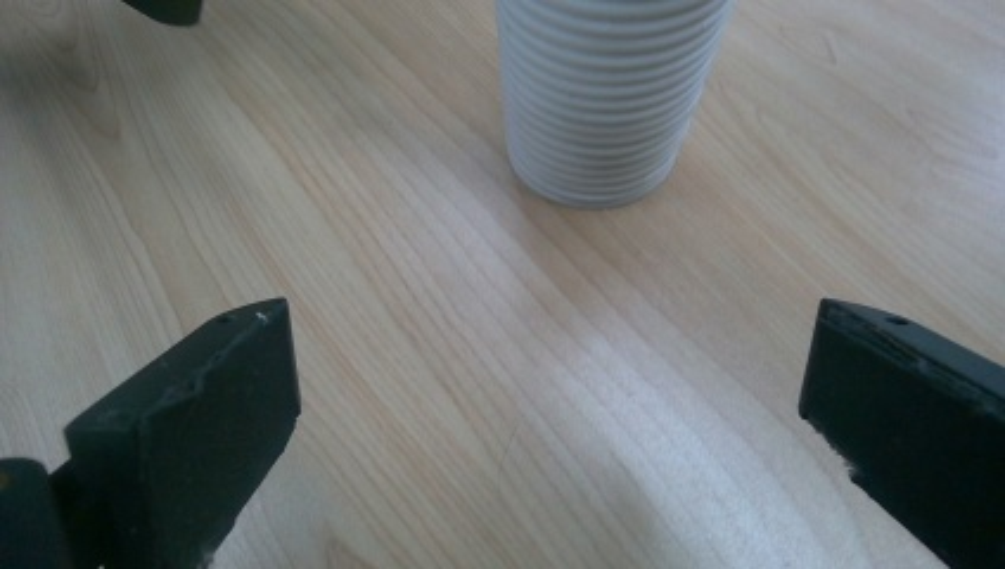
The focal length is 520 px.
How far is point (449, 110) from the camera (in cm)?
23.4
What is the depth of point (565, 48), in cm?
14.2
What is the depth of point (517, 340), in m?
0.182
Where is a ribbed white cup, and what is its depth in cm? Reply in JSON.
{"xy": [605, 60], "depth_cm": 14.1}
